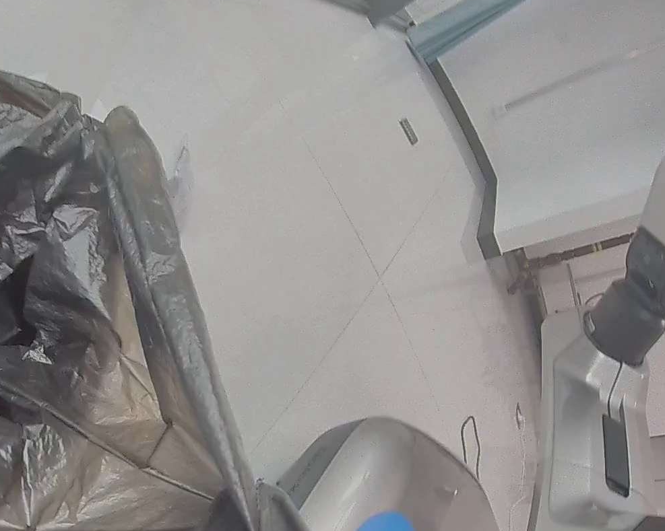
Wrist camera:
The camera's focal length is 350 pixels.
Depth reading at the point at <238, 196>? 55.1 centimetres
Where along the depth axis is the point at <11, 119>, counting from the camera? 10.1 centimetres
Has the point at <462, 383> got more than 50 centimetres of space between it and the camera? Yes
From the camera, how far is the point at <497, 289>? 191.8 centimetres
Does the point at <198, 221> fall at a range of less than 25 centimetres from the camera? No
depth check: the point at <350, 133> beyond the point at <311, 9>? No
